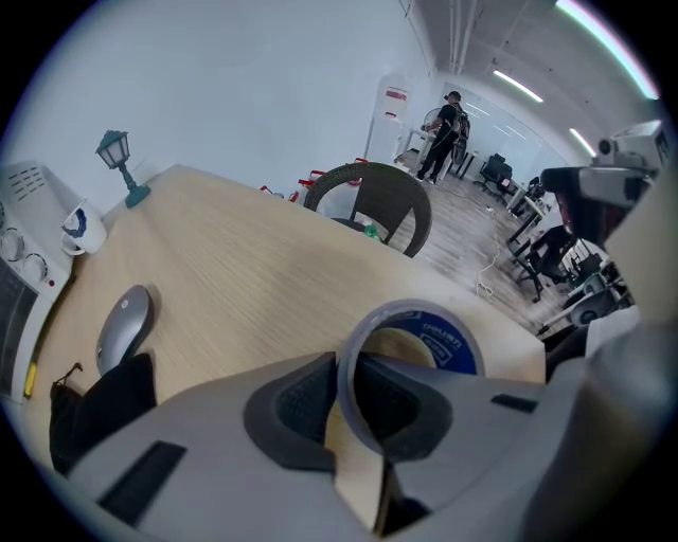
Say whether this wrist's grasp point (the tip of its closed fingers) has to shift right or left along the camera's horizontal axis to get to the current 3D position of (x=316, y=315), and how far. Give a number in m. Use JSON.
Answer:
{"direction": "left", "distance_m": 0.029}

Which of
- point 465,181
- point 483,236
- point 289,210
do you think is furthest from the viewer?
point 465,181

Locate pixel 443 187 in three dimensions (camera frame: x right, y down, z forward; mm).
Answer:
(1930, -1593, 2497)

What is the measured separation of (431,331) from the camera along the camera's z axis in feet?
0.364

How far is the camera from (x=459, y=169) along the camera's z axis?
10.737ft

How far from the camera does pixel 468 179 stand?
3.477 m

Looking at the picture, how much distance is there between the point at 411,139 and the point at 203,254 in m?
4.466

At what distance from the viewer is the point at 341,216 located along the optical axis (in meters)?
0.909

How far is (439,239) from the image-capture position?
1548 mm

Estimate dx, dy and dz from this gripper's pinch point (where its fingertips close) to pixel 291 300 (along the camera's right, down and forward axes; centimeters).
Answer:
(-5.1, -2.9, 2.6)

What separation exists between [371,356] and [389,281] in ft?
0.287

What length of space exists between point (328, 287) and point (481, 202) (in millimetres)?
4140

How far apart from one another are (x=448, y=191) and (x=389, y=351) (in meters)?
3.465

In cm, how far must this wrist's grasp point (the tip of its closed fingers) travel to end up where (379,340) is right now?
3.0

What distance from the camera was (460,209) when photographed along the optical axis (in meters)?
2.116

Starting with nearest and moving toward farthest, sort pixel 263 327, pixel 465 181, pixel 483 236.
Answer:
pixel 263 327 < pixel 483 236 < pixel 465 181

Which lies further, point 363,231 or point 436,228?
point 436,228

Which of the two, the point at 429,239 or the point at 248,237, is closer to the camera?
the point at 248,237

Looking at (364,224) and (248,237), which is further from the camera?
(364,224)

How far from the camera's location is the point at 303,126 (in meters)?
0.690

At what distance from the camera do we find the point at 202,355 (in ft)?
0.317

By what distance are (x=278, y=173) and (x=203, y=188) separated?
64.6 cm

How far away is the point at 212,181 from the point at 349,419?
0.414 metres

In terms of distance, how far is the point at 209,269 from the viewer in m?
0.139

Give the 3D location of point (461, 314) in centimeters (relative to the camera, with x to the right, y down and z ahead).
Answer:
(13.6, 4.9, 15.2)

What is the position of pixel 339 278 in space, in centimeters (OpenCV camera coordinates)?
(-0.1, 0.7, 15.4)

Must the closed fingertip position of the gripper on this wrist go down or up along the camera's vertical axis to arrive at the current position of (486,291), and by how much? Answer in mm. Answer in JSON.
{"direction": "down", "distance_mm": 140}
